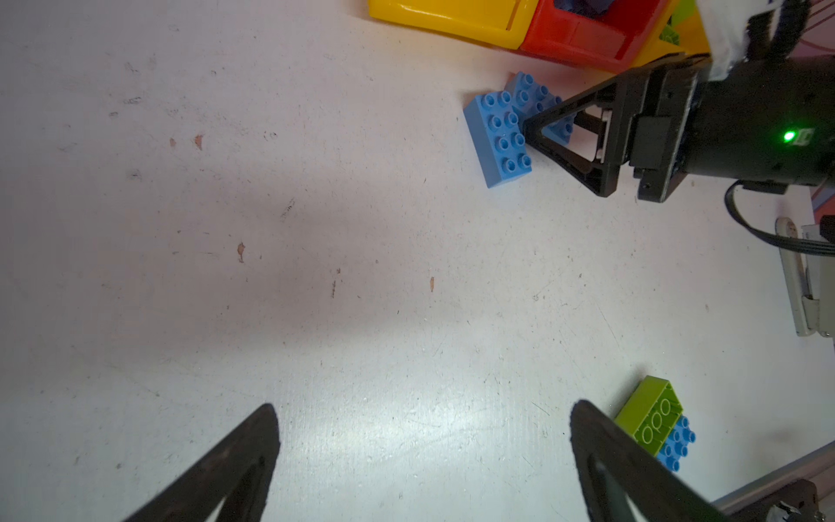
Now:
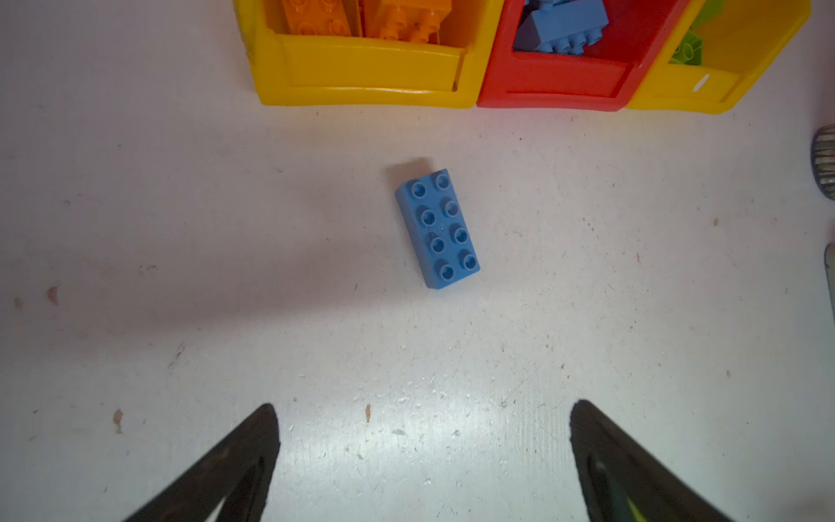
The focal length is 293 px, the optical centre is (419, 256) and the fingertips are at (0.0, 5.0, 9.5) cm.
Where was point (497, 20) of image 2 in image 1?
out of view
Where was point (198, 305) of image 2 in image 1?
[306, 171]
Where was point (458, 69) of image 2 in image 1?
[513, 10]
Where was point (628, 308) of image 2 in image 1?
[629, 238]
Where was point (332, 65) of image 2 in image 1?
out of view
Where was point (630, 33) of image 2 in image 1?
[631, 12]
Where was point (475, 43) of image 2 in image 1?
out of view
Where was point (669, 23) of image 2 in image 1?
[661, 5]
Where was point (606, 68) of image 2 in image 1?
[613, 34]
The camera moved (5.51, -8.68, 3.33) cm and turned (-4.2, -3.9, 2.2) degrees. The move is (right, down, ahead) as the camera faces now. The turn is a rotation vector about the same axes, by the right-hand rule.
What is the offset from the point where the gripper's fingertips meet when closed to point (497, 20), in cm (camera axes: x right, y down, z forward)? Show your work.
Same point in image 1: out of view, so can't triangulate
Estimated depth ≈ 14.8 cm
Right of the camera ≈ 4.0 cm
Down from the camera ≈ -11.2 cm
From the fingertips = (right, down, depth) − fingertips = (4.0, -11.2, 14.8) − (0.0, 5.0, 9.5) = (4.0, -16.2, 5.3) cm
Between the fingers? no
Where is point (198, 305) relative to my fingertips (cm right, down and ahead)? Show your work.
Same point in image 1: (306, 171)
Lens distortion: small
Without the rotation = (306, 171) rotated by (4.2, 3.9, -2.2) degrees = (322, 154)
Parallax in y = 154 − 305 = -151 px
Pixels from centre = 154 − 256 = -102 px
Depth = (focal length × move down − pixels from centre × move ahead) ÷ parallax = (293 × (-8.68) − (-102) × 3.33) ÷ (-151) = (-2543.24 − (-339.66)) ÷ (-151) = -2203.58 ÷ (-151) = 14.6 cm
Right of the camera ≈ -11.1 cm
Down from the camera ≈ 2.3 cm
From the fingertips = (right, down, depth) − fingertips = (-11.1, 2.3, 14.6) − (0.0, 5.0, 9.5) = (-11.1, -2.7, 5.1) cm
Between the fingers? no
